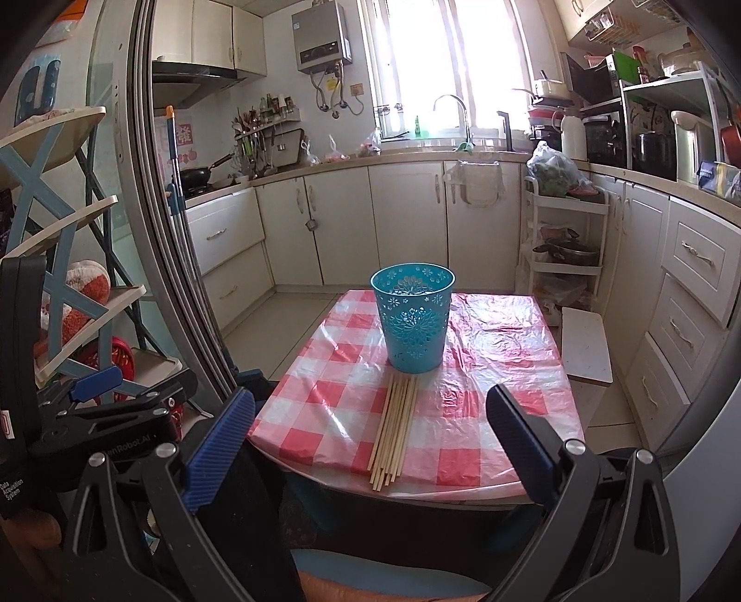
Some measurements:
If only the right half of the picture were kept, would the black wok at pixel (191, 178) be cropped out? yes
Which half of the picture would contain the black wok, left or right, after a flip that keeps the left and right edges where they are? left
